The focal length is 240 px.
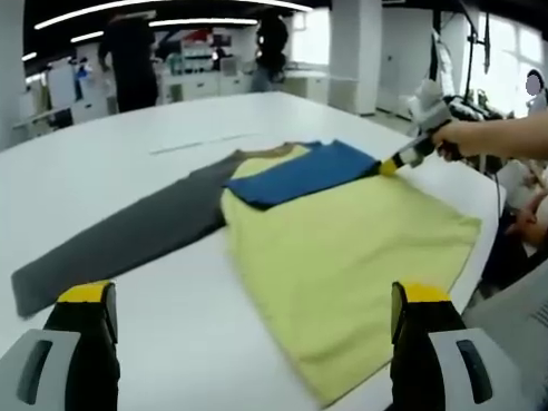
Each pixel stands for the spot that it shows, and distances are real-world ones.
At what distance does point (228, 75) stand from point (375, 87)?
10.342 ft

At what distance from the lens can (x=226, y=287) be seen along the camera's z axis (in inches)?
8.35

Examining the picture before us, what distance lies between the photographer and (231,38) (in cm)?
473.2

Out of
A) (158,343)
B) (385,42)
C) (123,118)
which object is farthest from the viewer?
(385,42)

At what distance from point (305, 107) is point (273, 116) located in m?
0.212

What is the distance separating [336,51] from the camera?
380.1 cm

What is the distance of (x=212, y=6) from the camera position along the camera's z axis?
13.148 ft

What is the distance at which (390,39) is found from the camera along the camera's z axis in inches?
139.52

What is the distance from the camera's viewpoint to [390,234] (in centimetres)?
28.1

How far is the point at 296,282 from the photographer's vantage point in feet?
0.709

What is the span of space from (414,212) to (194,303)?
0.327 metres

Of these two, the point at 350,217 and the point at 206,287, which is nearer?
the point at 206,287

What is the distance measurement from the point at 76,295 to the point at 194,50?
605.6cm

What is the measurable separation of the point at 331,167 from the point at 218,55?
523.9cm

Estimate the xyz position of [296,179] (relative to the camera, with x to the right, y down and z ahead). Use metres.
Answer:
(0.037, -0.041, 0.378)

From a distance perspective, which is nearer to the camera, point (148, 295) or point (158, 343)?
point (158, 343)

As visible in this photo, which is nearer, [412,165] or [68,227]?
[68,227]

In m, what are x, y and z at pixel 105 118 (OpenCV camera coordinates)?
(-0.736, -0.371, 0.793)

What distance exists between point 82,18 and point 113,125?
5125mm

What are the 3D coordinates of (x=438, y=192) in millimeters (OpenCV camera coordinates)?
(324, -19, 384)

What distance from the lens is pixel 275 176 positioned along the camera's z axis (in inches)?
15.03

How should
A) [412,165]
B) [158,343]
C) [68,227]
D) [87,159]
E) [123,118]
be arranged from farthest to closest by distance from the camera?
[123,118]
[87,159]
[412,165]
[68,227]
[158,343]

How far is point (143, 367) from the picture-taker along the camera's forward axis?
132mm
